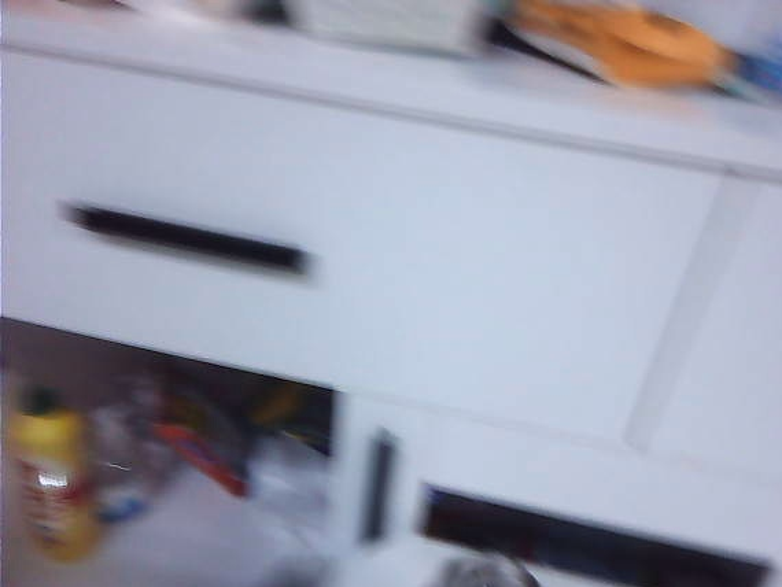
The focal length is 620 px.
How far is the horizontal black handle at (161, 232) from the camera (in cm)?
38.3
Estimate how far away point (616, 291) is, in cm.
37.4
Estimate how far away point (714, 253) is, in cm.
35.4
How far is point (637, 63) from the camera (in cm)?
38.8
